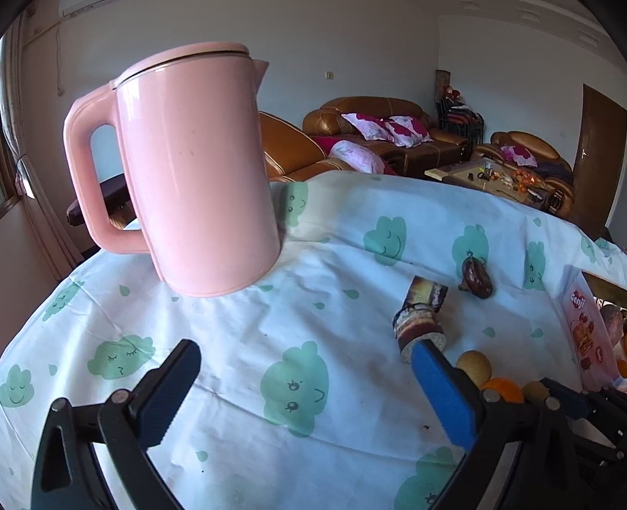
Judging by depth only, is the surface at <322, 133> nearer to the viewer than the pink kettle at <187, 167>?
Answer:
no
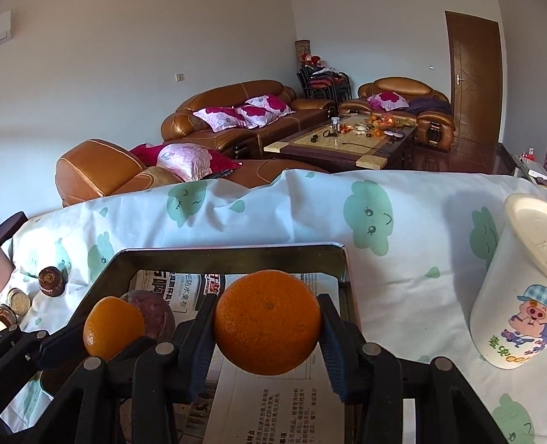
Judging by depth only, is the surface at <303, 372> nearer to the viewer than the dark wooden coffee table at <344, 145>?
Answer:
yes
